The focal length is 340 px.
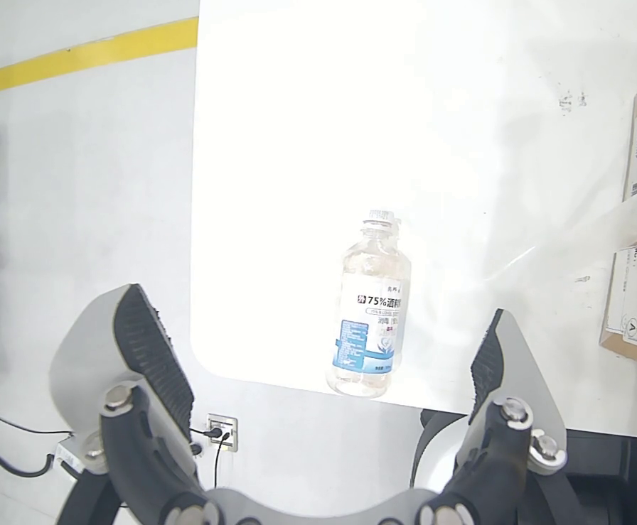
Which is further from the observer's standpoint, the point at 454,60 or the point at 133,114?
the point at 133,114

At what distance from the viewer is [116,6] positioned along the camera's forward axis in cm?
123.2

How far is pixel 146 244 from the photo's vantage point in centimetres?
117.6

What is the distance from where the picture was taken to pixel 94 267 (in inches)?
48.79

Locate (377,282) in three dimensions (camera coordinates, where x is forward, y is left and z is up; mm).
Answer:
(309, -54, -18)

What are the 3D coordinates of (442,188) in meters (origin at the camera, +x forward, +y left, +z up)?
(0.351, -0.126, 0.075)

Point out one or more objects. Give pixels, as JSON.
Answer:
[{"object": "clear bottle", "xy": [368, 315]}]

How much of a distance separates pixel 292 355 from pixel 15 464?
1.82 m

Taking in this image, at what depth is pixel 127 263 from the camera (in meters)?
1.20

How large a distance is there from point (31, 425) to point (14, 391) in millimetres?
164

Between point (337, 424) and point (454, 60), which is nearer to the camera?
point (454, 60)

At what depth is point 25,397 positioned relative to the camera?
4.397 ft

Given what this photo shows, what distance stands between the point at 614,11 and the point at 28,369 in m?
1.93

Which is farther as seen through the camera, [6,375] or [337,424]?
[6,375]

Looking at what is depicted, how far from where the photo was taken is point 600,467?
61.5 centimetres

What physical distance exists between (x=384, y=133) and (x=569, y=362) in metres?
0.30

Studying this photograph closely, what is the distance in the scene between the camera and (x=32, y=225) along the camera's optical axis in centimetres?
133.0

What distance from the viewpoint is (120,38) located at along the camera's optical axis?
4.019 ft
